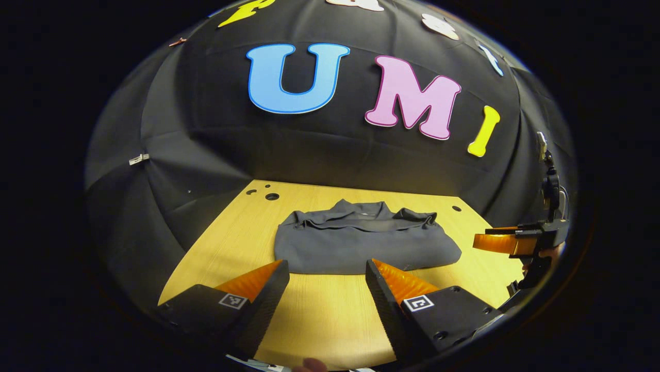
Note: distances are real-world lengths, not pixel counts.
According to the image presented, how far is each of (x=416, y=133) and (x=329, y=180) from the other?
0.412 m

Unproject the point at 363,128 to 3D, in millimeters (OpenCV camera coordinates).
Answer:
(117, -233, 518)

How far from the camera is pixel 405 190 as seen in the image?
696mm

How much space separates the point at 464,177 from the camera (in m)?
0.624

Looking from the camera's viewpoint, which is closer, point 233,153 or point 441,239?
point 441,239

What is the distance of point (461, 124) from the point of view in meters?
0.459

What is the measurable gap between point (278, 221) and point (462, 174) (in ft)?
2.749

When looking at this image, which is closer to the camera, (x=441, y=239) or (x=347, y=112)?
(x=441, y=239)

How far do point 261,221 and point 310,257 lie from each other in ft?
0.675

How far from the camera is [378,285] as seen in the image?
0.097 meters

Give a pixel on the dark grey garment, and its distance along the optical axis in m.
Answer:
(361,245), 0.377 m

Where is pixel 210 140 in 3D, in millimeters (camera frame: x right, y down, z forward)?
(-483, -224, 518)

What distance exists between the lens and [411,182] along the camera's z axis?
2.175 ft

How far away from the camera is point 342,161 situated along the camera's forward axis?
0.618 metres

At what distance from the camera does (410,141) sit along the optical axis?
20.92 inches

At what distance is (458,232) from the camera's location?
483mm

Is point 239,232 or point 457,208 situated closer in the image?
point 239,232

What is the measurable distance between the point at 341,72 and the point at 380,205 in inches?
21.60

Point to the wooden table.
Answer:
[330,315]
